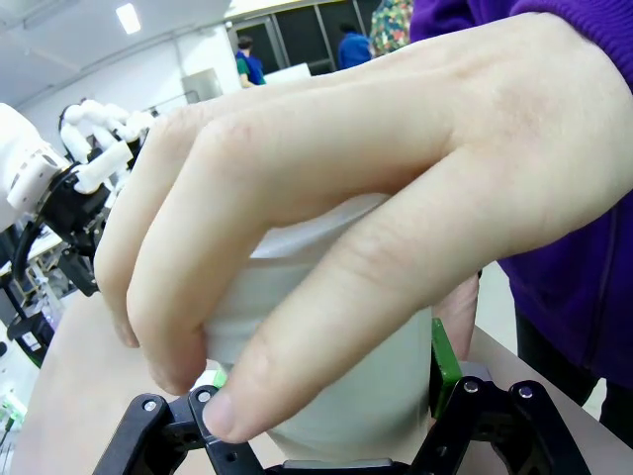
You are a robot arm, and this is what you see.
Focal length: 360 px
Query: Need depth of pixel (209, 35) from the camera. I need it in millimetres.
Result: About 5330 mm.
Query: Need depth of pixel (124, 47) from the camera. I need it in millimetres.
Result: About 4606 mm.
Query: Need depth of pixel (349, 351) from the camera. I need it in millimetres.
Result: About 66 mm.
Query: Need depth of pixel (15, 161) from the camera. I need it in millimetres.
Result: About 315 mm.
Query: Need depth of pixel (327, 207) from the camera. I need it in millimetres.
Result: About 75 mm.
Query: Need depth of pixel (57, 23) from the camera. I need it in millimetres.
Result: About 2362 mm.
